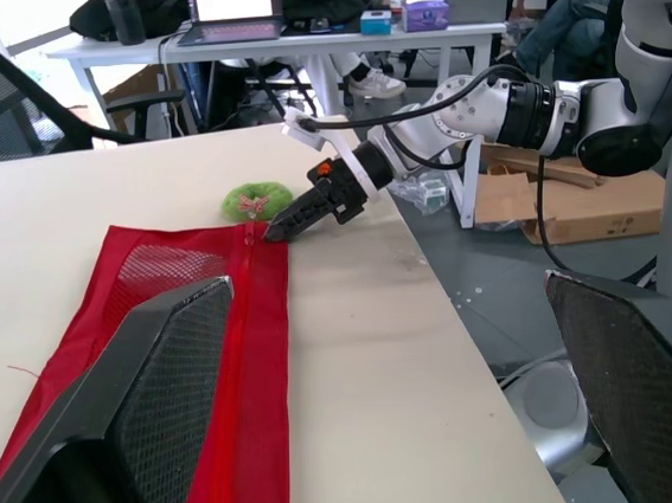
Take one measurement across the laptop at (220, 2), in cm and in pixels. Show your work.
Real size ≈ 27.3 cm
Edges: (189, 2), (280, 2)
Size in pixels = 280 - 189 = 91 px
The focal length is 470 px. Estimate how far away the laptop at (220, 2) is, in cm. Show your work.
Distance from the camera = focal length * real size / size in pixels = 470 * 27.3 / 91 = 141.0 cm
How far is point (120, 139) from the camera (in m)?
1.201
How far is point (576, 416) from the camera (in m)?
0.422
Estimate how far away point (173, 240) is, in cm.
44.3
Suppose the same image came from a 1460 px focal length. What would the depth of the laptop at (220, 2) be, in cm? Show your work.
Distance from the camera = focal length * real size / size in pixels = 1460 * 27.3 / 91 = 438.0 cm
